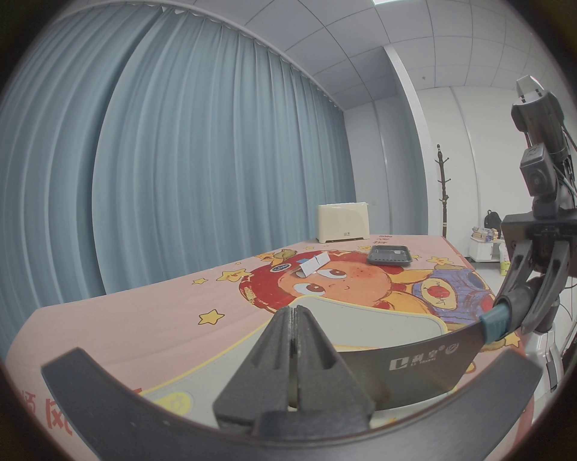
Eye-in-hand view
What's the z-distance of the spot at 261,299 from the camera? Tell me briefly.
Roughly 23.8 centimeters.
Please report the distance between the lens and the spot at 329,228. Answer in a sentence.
It's about 63.6 centimeters away.
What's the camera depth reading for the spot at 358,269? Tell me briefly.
32.2 centimeters, roughly.
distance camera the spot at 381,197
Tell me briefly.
Somewhere near 243.6 centimeters.
